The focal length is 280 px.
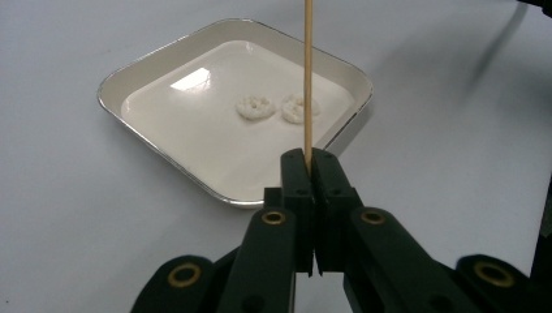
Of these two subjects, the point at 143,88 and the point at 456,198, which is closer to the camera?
the point at 456,198

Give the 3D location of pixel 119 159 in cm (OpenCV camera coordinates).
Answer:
(-9.6, 0.2, 17.3)

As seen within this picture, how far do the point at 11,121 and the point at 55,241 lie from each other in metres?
0.103

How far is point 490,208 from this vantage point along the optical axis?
171 mm

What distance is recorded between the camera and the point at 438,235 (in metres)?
0.157

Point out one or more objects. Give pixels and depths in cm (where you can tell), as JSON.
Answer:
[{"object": "tray", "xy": [171, 50], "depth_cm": 22.1}, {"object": "thin wooden skewer", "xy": [307, 78]}]

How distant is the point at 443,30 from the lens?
310 millimetres

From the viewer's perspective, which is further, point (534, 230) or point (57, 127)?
point (57, 127)

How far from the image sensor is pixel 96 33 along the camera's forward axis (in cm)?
25.7

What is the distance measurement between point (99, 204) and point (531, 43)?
0.426 m

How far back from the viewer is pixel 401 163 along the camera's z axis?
188 millimetres

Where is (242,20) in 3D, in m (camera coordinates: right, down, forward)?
(-0.030, -0.122, 0.251)

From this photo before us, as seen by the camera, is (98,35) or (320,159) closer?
(320,159)

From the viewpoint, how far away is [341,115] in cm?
21.0

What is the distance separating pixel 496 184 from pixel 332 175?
0.161 metres

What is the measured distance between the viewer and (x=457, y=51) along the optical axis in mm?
284

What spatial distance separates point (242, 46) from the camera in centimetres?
25.6

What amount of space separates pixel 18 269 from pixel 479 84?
0.345 meters
